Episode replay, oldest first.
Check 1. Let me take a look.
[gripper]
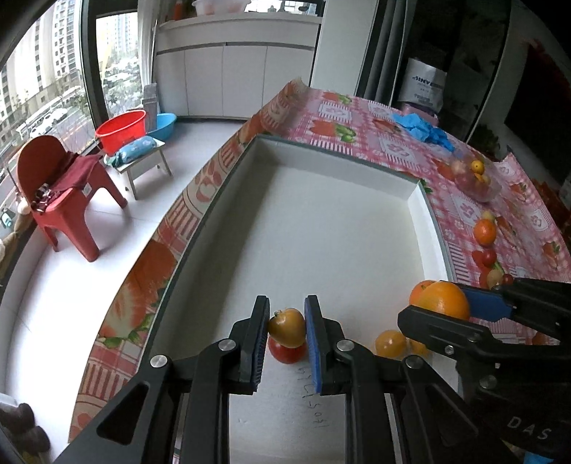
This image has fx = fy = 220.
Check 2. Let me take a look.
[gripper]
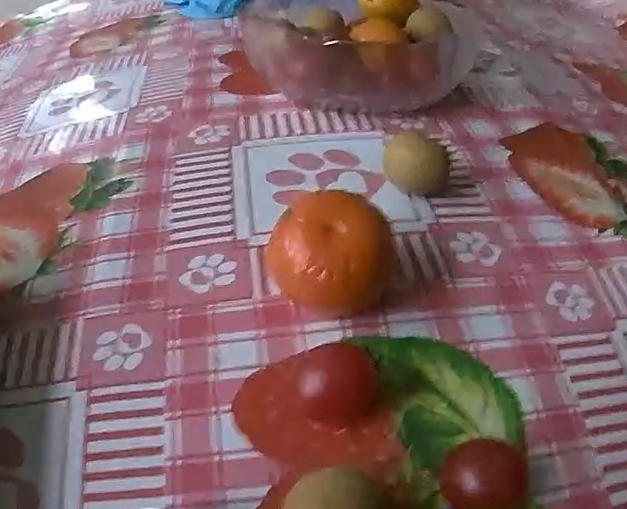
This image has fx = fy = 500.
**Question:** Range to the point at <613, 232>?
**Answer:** 7.7 inches

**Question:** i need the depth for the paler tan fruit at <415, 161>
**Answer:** 7.5 inches

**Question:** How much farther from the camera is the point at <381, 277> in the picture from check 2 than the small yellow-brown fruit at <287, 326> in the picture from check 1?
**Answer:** 1.6 inches

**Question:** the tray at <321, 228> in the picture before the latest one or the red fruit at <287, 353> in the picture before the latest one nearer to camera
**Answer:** the red fruit

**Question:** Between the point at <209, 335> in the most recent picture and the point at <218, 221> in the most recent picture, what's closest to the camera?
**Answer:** the point at <209, 335> in the most recent picture

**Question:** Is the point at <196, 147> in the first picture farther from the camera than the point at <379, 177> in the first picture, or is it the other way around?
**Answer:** the point at <196, 147> in the first picture

